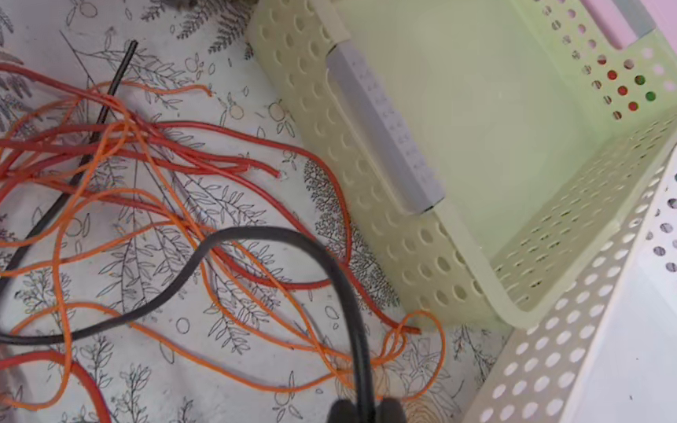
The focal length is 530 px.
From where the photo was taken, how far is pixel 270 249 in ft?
0.917

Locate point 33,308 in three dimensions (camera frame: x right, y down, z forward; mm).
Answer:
(-121, 34, 227)

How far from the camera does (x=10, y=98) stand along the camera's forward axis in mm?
243

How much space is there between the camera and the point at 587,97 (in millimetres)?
438

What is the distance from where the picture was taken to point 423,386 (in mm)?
298

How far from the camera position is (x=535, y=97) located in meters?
0.416

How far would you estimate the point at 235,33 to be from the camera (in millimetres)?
307

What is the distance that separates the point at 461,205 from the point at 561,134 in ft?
0.442

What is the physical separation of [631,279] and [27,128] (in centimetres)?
40.7

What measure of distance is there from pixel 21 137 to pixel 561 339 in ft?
0.910

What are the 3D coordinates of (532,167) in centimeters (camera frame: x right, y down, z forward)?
(14.6, -3.2, 38.9)

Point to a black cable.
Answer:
(269, 234)

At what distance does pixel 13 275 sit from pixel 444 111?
262 millimetres

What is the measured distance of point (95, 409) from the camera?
0.222m

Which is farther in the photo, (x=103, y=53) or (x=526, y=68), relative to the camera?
(x=526, y=68)

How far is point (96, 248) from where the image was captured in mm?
242

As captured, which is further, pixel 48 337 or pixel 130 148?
pixel 130 148

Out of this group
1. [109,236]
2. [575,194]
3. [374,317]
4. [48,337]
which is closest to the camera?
[48,337]
